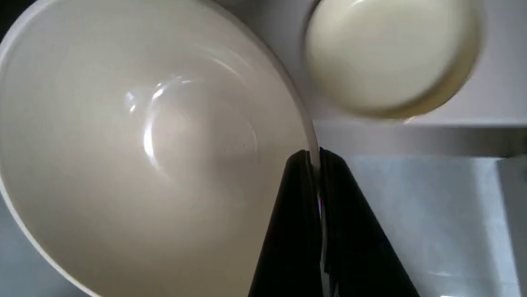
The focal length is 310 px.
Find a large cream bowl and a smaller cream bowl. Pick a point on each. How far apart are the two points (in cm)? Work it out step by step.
Large cream bowl: pixel (148, 160), depth ≈ 18.8 cm
Smaller cream bowl: pixel (392, 56), depth ≈ 29.3 cm
Offset in the image plane ≈ 21.1 cm
Depth offset = 29.3 − 18.8 = 10.5 cm
Total distance = √(offset in the image plane² + depth offset²) = √(21.1² + 10.5²) = 23.6 cm
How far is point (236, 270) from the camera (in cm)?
16.4
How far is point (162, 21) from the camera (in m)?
0.140
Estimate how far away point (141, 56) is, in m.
0.158
